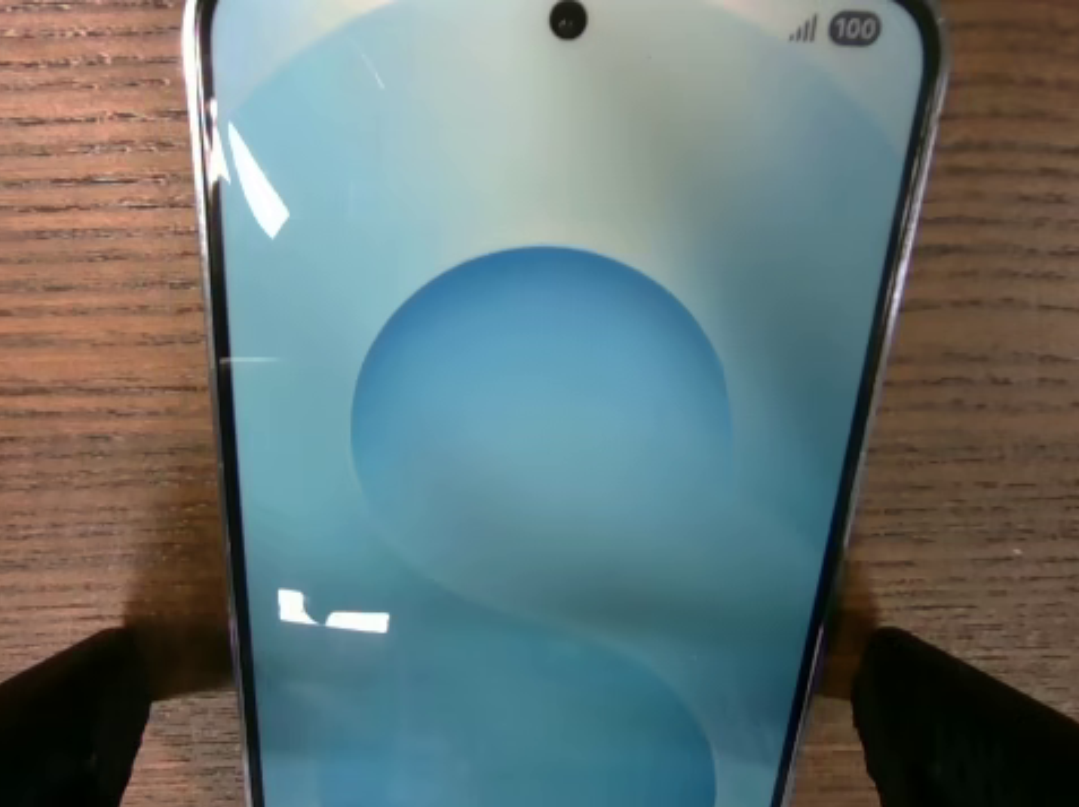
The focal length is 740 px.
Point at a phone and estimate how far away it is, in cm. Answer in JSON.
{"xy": [559, 204], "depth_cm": 8.0}
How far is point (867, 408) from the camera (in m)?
0.09
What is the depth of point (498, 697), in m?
0.10
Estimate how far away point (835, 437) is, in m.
0.09
